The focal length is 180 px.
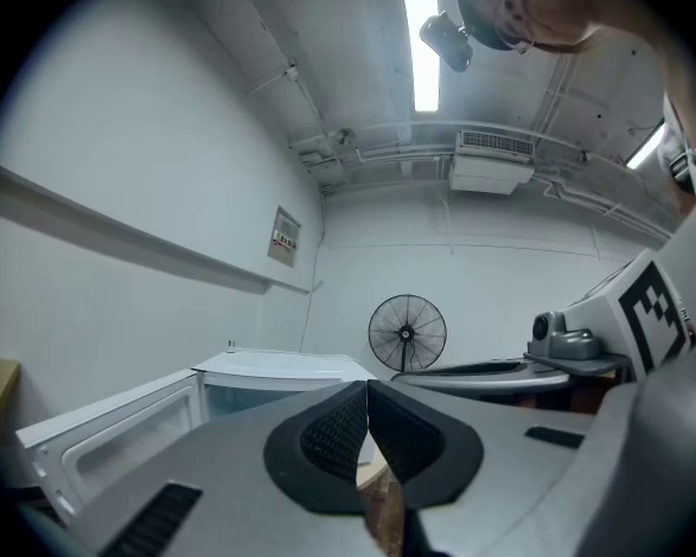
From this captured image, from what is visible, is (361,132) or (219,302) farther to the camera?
(361,132)

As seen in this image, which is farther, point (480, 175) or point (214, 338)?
point (480, 175)

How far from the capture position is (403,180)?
2310mm

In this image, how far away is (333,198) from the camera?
2.678 m

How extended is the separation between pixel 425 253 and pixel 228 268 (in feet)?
6.816

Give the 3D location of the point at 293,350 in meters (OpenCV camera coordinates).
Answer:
(-0.665, 0.854, 2.016)

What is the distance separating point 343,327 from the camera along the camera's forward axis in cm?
211.5

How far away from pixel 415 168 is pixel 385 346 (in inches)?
94.62

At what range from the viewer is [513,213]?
1795mm

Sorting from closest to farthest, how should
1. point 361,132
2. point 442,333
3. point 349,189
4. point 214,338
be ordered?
point 214,338, point 442,333, point 361,132, point 349,189

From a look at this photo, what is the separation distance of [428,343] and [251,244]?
1.846 metres

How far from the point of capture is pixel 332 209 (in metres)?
2.640

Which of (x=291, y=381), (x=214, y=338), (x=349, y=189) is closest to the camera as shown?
(x=291, y=381)

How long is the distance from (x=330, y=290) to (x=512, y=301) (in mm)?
2264

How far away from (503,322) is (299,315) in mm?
2442

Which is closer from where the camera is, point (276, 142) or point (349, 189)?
point (276, 142)

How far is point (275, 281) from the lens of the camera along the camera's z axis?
176.0 centimetres

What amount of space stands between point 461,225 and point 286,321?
2445 millimetres

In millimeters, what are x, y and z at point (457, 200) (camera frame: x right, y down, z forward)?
(1450, -1078, 2080)

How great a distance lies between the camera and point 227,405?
447 millimetres

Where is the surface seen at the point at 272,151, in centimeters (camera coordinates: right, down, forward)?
(-77.5, -128.8, 155.2)

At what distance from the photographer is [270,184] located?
1.602 meters

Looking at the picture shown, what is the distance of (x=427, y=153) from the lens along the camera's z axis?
1799 millimetres
